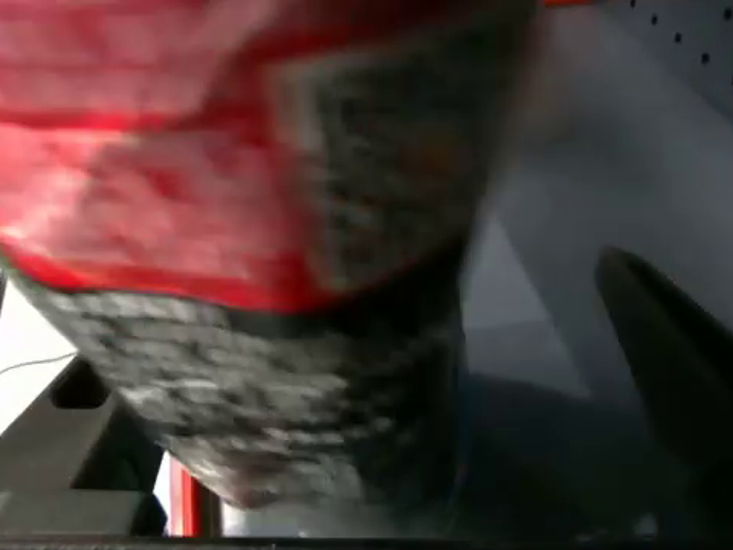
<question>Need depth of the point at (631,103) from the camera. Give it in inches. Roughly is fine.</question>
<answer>13in</answer>
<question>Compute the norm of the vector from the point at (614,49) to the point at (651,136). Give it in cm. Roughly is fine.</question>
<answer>10cm</answer>
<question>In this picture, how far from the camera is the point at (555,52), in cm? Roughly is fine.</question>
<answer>36cm</answer>
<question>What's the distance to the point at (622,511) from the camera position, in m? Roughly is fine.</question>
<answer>0.17m</answer>
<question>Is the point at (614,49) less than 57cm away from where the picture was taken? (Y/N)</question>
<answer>Y</answer>
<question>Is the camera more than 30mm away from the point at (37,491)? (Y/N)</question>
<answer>Y</answer>
